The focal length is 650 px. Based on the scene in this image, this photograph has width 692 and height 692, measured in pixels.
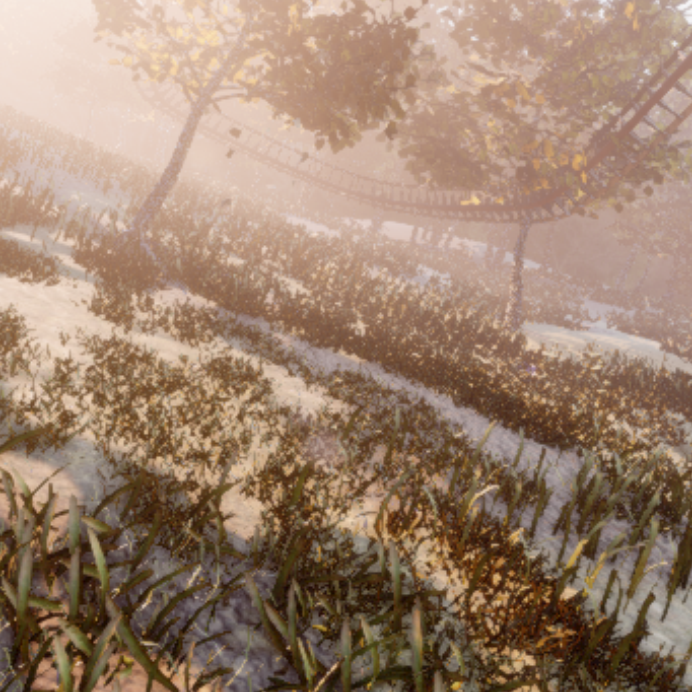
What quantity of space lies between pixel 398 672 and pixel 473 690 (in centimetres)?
86

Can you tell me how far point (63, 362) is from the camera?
31.6ft

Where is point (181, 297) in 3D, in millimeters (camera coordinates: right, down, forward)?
(-4440, -1321, 16796)

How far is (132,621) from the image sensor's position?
5.24m

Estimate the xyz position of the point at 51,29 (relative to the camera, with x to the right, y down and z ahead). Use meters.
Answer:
(-35.20, -37.85, 70.16)

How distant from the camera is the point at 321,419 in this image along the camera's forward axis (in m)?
11.7

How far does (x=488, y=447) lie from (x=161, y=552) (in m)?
8.98

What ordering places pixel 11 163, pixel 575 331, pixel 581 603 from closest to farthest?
pixel 581 603 < pixel 11 163 < pixel 575 331

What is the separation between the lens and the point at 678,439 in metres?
24.5

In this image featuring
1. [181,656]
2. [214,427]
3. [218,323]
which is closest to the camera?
[181,656]

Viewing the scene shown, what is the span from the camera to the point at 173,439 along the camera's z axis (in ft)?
27.5

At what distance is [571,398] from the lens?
73.1 ft

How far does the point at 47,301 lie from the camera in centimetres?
1223

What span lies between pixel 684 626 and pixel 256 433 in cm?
600

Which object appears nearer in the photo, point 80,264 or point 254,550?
point 254,550

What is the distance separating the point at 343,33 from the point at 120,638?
17154 mm

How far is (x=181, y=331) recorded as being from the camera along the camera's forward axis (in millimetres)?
13337

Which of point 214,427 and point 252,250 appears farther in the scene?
point 252,250

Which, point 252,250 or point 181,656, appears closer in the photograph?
point 181,656

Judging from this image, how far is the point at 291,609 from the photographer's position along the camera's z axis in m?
5.42

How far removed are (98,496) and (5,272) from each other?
8134 mm

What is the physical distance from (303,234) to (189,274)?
21781 mm

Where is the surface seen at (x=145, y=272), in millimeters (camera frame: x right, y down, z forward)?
(-5286, -1919, 16244)
